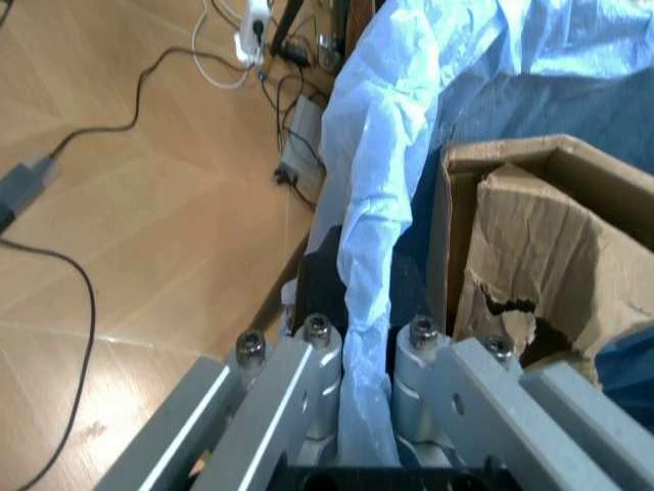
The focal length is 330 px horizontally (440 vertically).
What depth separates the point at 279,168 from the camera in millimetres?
1069

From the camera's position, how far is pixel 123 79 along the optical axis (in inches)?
37.24

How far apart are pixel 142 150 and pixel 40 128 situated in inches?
8.74

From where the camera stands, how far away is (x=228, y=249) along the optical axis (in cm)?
92.1

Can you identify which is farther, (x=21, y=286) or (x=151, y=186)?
(x=151, y=186)

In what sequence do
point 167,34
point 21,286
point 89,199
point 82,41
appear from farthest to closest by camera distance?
point 167,34, point 82,41, point 89,199, point 21,286

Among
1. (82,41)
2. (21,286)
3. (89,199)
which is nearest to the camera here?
(21,286)

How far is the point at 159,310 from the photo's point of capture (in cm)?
78.9

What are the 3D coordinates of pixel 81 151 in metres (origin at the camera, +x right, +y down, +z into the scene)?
(-0.622, -0.181, 0.828)

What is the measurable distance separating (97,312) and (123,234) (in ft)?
0.505

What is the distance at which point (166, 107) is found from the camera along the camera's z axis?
977 mm

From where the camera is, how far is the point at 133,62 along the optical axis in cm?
97.8

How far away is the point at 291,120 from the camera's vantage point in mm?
1134

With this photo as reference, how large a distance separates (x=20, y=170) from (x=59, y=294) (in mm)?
230

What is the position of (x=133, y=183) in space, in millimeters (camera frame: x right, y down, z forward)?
(-507, -125, 860)

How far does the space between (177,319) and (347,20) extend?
1027 mm

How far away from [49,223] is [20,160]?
13.8 centimetres

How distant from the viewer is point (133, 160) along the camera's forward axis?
880 mm

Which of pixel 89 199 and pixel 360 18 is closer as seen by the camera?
pixel 89 199

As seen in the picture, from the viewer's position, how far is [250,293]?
0.907m

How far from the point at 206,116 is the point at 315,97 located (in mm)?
432

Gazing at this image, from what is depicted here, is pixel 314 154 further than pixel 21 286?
Yes

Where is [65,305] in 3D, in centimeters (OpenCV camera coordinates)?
(-56.7, 9.4, 70.9)
